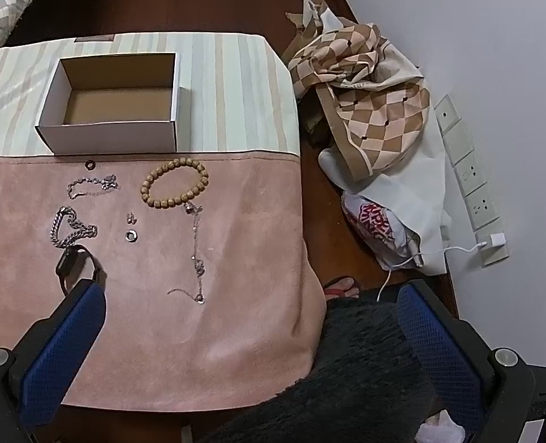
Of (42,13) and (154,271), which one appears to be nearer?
(154,271)

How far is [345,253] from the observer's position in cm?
90.3

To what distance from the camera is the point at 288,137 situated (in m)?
0.482

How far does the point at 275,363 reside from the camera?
0.371 metres

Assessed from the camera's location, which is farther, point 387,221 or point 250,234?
point 387,221

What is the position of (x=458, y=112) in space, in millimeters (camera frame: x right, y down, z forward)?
(472, -262, 760)

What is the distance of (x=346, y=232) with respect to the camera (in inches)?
36.27

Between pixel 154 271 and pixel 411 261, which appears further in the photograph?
pixel 411 261

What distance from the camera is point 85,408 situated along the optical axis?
311 millimetres

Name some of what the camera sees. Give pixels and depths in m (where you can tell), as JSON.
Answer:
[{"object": "wooden bead bracelet", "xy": [173, 183]}, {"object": "black watch band", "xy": [71, 264]}, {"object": "thin silver bracelet", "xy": [93, 186]}, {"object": "power strip", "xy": [472, 172], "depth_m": 0.742}, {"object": "thin necklace", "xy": [195, 244]}, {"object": "open white cardboard box", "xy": [115, 106], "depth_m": 0.440}]

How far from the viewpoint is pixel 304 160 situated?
976 mm

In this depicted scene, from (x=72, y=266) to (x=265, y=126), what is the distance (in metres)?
0.314

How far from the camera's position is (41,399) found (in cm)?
6.2

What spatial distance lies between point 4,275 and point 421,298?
44.2cm

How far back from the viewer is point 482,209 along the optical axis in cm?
72.0

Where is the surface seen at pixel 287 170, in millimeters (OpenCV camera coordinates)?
(19, -68, 461)

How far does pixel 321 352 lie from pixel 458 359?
334 millimetres

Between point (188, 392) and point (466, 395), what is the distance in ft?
1.107
